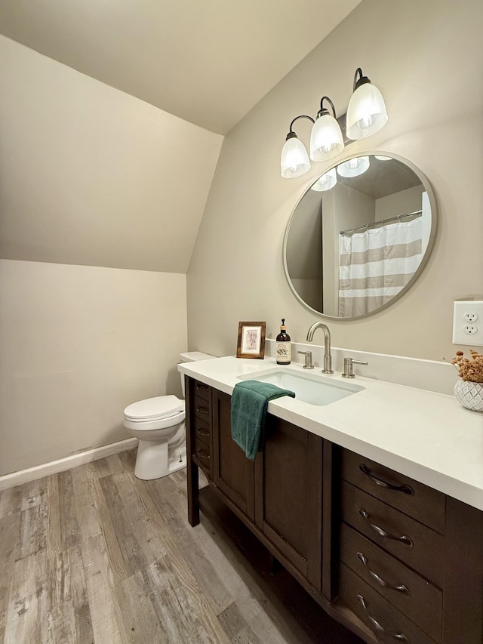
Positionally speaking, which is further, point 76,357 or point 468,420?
point 76,357

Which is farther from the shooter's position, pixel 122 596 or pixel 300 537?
pixel 122 596

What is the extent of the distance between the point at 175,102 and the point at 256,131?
1.70 ft

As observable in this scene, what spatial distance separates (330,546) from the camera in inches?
28.1

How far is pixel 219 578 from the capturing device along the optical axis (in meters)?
1.14

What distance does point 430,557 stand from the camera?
0.54 metres

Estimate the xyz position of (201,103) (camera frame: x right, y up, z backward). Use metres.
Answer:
(-0.25, 1.34, -1.60)

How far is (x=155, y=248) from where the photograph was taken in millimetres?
2219

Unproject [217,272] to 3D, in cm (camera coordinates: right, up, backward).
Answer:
(-19, 40, -208)

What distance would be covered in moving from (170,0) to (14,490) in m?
2.82

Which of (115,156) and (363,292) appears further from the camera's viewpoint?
(115,156)

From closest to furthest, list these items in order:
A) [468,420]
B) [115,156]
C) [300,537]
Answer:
[468,420] < [300,537] < [115,156]

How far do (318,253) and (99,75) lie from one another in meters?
1.51

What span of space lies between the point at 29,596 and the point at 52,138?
2.24 metres

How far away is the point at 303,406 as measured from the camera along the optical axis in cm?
80

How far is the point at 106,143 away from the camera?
161cm

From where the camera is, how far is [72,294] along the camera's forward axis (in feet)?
6.54

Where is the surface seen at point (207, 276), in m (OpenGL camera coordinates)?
(-0.28, 0.38, -2.21)

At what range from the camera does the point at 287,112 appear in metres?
1.44

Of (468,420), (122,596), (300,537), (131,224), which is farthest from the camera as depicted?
(131,224)

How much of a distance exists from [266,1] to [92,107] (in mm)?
1031

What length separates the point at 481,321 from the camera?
0.82 m

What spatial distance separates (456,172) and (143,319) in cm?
221
